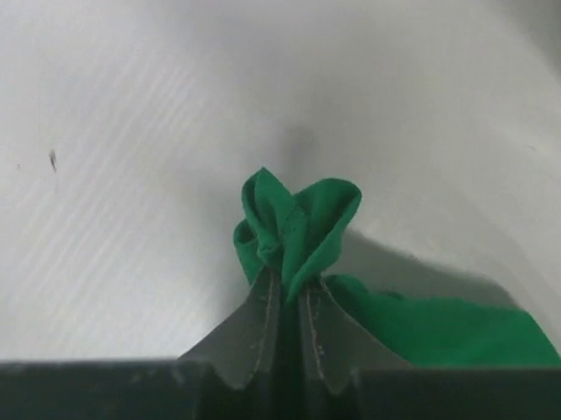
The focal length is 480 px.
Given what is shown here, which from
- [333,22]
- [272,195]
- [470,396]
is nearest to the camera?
[470,396]

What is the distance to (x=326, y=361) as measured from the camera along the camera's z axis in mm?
75

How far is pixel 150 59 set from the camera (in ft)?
0.58

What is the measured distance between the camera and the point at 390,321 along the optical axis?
0.17 metres

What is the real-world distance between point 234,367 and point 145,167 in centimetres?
12.3

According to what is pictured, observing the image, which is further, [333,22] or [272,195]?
[333,22]

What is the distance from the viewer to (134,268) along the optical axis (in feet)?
0.61

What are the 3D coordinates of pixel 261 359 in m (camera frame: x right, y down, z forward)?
(-0.003, 0.024, 0.078)

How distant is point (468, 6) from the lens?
0.17m

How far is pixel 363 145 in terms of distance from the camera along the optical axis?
177mm

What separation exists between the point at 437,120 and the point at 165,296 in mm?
123

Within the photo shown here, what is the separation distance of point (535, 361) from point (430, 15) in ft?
0.44

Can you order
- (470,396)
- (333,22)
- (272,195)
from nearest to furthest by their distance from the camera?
(470,396), (272,195), (333,22)

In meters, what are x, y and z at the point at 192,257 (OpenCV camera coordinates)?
(-0.033, 0.018, 0.184)

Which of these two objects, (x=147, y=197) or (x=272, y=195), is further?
(x=147, y=197)

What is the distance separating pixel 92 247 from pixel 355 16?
0.429ft

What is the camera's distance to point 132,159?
180 millimetres

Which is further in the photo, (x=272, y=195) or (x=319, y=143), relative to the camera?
(x=319, y=143)

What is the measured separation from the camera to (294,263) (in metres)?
0.12

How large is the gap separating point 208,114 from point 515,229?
12.4 cm

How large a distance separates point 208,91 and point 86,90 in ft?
0.15

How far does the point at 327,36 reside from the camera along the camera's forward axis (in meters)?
0.17

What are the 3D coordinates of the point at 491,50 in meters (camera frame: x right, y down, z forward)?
(0.077, -0.058, 0.172)
